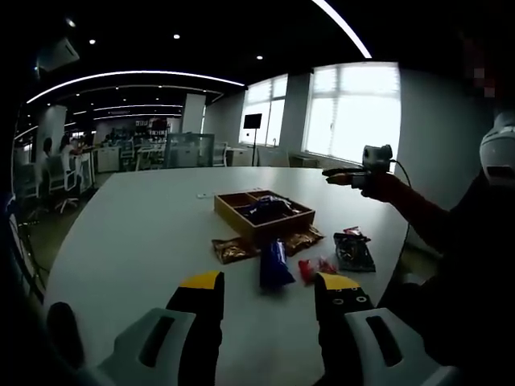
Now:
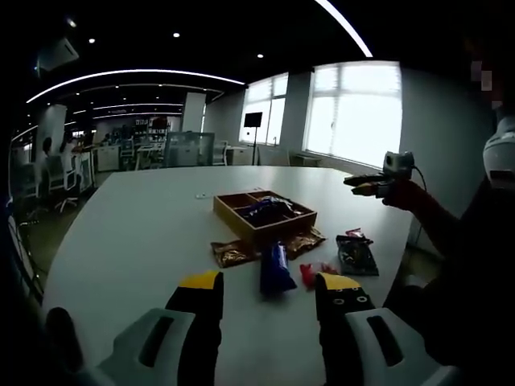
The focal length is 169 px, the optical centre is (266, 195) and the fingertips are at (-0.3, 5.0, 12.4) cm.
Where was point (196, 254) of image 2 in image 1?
[197, 252]
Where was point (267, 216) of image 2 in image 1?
[266, 214]
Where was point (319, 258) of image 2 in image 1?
[316, 254]
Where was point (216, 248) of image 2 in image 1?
[216, 245]
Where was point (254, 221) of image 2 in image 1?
[254, 219]
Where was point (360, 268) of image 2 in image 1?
[357, 264]
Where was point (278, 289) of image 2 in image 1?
[278, 283]
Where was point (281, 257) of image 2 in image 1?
[280, 253]
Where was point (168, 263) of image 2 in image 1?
[170, 260]
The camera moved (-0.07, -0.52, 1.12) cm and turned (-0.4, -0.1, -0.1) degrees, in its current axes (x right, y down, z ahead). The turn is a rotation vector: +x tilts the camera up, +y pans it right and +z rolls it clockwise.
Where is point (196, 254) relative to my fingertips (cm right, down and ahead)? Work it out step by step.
Same point in image 1: (197, 252)
Lens distortion: small
With the camera's turn undone = (197, 252) rotated by (0.4, 0.1, 0.1) degrees = (197, 251)
Shift in y = 251 - 254 = -3 px, too small to triangulate
Depth ≈ 28.0 cm
Right of the camera ≈ -12.9 cm
Down from the camera ≈ 10.8 cm
From the fingertips = (right, down, depth) - fingertips = (-12.9, 10.8, 28.0) - (-0.3, 5.0, 12.4) = (-12.6, 5.8, 15.6) cm
Would closing now pinch that exact spot? no
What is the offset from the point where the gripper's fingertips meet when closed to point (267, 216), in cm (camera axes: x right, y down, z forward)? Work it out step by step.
Same point in image 1: (266, 214)
Lens distortion: small
With the camera's turn undone = (266, 214) rotated by (0.4, 0.1, 0.1) degrees = (266, 213)
Shift in y = 213 - 216 = -3 px, too small to triangulate
Depth ≈ 38.3 cm
Right of the camera = (x - centre x) * depth / focal length = (267 - 266) * 38.3 / 169 = 0.2 cm
Down from the camera = (y - centre y) * depth / focal length = (216 - 195) * 38.3 / 169 = 4.8 cm
From the fingertips = (right, down, depth) - fingertips = (0.2, 4.8, 38.3) - (-0.3, 5.0, 12.4) = (0.5, -0.2, 25.9) cm
Would closing now pinch that exact spot? no
